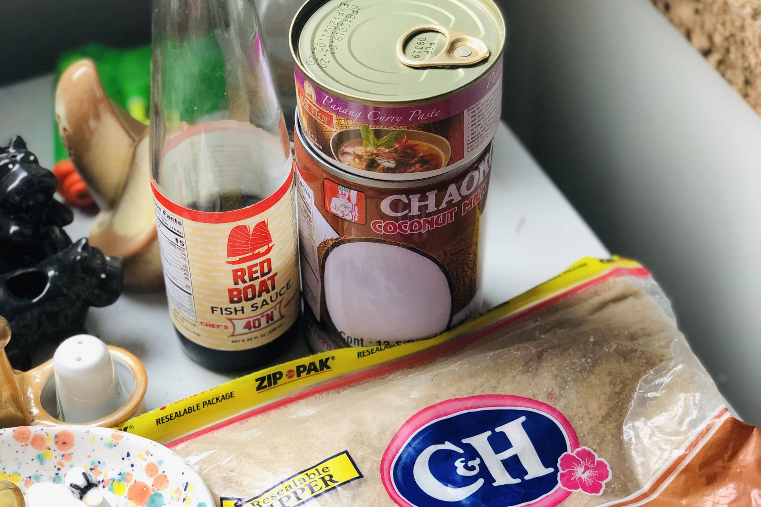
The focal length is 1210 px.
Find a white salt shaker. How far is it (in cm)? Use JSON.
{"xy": [86, 380], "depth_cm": 48.7}
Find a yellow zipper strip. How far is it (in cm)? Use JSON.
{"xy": [336, 363], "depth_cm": 51.8}
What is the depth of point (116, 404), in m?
0.509
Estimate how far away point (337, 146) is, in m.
0.464
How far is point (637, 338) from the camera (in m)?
0.514
